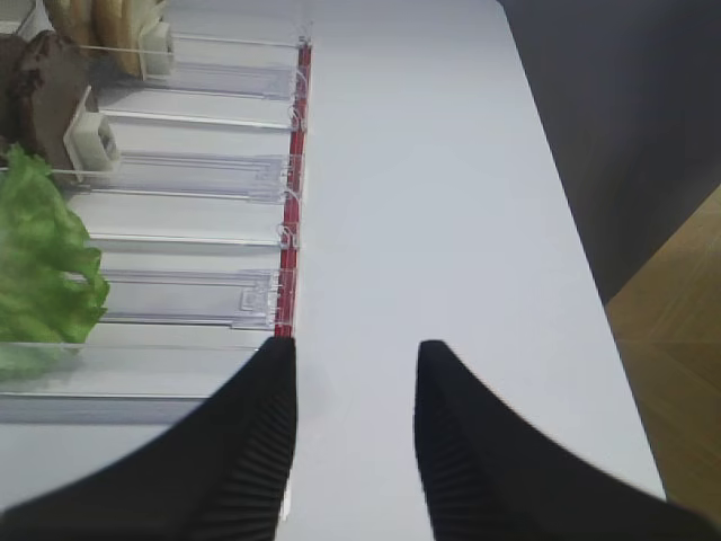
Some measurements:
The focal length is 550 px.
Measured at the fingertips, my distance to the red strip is 264 millimetres.
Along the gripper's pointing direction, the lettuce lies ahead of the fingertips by 137 millimetres.
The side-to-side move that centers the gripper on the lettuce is 147 millimetres left.
